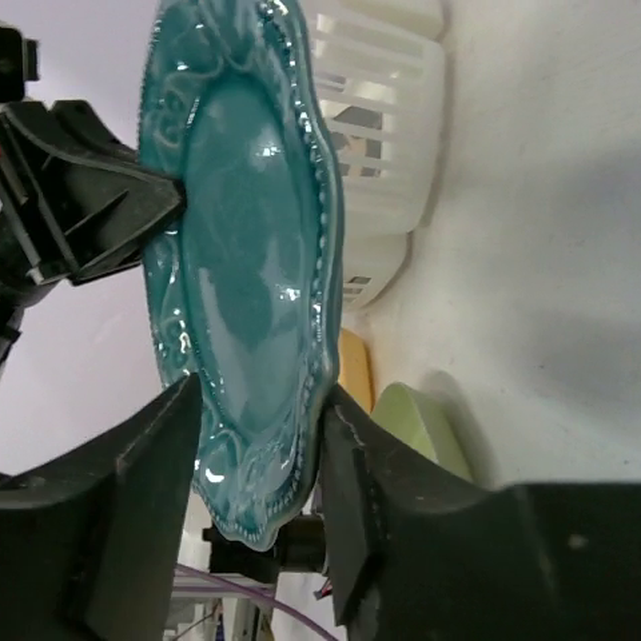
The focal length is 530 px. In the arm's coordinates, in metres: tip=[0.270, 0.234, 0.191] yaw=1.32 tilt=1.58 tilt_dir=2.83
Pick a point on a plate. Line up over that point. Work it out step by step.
Plate: pixel (215, 59)
Going straight down, the gripper lands: right of the picture
Gap right in the picture ≈ 0.044 m, after correcting for the viewing angle (in raw pixels, the point is left of the landing spot)
Gap up in the picture ≈ 0.111 m
Picture right, in the arm's axes = (cos(yaw), sin(yaw)) = (cos(1.32), sin(1.32)) = (0.248, 0.969)
Picture up, in the arm's axes = (-sin(yaw), cos(yaw)) = (-0.969, 0.248)
Move = gap right · picture right + gap up · picture up = 0.044 · (0.248, 0.969) + 0.111 · (-0.969, 0.248) = (-0.097, 0.070) m
Goal = tip + move = (0.270, 0.234) + (-0.097, 0.070) = (0.173, 0.304) m
Distance to move = √((-0.097)² + 0.070²) = 0.120 m
Lined up before the move (within 0.02 m)? 0.120 ≥ 0.02, so no
